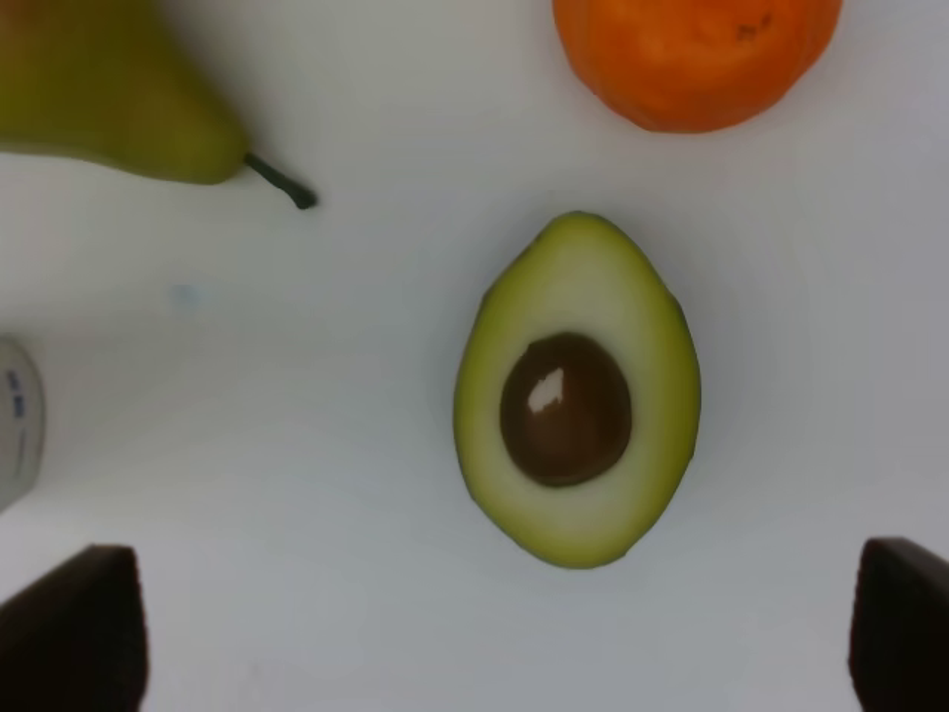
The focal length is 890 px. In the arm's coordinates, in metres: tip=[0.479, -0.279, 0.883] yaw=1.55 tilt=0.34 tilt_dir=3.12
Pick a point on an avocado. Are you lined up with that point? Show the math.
Avocado: pixel (577, 389)
Going straight down, the gripper lands at: (491, 450)
Offset right in the picture ≈ 0.022 m
Offset up in the picture ≈ 0.017 m
Picture right, in the arm's axes = (cos(yaw), sin(yaw)) = (cos(1.55), sin(1.55)) = (0.021, 1.000)
Picture up, in the arm's axes = (-sin(yaw), cos(yaw)) = (-1.000, 0.021)
Move = offset right × picture right + offset up × picture up = 0.022 × (0.021, 1.000) + 0.017 × (-1.000, 0.021) = (-0.017, 0.022) m
New position = tip + move = (0.479, -0.279) + (-0.017, 0.022) = (0.462, -0.257) m
Distance to move = √((-0.017)² + 0.022²) = 0.028 m
Lined up (within 0.02 m)? 0.028 ≥ 0.02, so no
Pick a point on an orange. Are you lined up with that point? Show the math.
Orange: pixel (697, 52)
Going straight down, the gripper lands at: (491, 450)
Offset right in the picture ≈ 0.050 m
Offset up in the picture ≈ 0.100 m
Picture right, in the arm's axes = (cos(yaw), sin(yaw)) = (cos(1.55), sin(1.55)) = (0.021, 1.000)
Picture up, in the arm's axes = (-sin(yaw), cos(yaw)) = (-1.000, 0.021)
Move = offset right × picture right + offset up × picture up = 0.050 × (0.021, 1.000) + 0.100 × (-1.000, 0.021) = (-0.099, 0.052) m
New position = tip + move = (0.479, -0.279) + (-0.099, 0.052) = (0.380, -0.227) m
Distance to move = √((-0.099)² + 0.052²) = 0.112 m
Lined up (within 0.02 m)? 0.112 ≥ 0.02, so no
